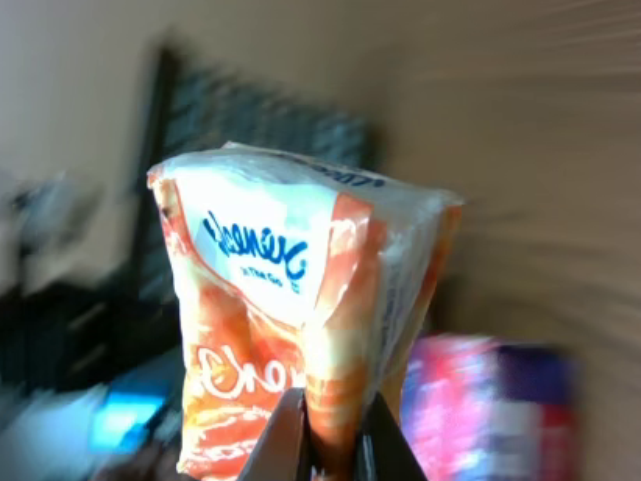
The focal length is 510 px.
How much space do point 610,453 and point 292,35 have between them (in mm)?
863

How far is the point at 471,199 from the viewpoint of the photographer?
1.328ft

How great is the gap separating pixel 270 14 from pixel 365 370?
0.945 m

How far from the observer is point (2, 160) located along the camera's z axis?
34.54 inches

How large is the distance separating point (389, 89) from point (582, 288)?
0.451 m

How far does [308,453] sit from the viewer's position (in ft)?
0.264

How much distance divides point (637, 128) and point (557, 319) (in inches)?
4.37

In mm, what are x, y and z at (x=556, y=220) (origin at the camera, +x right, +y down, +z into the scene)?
(143, -12, 303)

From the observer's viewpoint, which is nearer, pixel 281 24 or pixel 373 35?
pixel 373 35

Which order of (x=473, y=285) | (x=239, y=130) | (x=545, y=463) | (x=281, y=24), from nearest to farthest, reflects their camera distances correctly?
(x=545, y=463) → (x=473, y=285) → (x=239, y=130) → (x=281, y=24)

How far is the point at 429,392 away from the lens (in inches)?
11.58

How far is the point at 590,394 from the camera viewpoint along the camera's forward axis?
0.253 m

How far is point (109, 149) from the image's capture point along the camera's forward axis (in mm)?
902

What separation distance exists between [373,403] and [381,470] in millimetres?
20

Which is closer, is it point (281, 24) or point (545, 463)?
point (545, 463)

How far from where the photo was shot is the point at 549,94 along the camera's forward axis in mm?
333

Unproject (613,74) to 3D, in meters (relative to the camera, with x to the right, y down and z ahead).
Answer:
(0.167, -0.094, 0.280)

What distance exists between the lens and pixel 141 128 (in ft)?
1.651

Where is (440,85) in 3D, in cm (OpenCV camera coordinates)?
(12.2, -15.8, 50.9)

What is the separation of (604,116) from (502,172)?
9.4 cm

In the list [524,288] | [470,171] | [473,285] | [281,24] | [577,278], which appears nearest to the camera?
[577,278]

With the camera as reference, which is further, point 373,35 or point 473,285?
point 373,35

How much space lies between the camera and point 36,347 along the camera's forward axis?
274mm
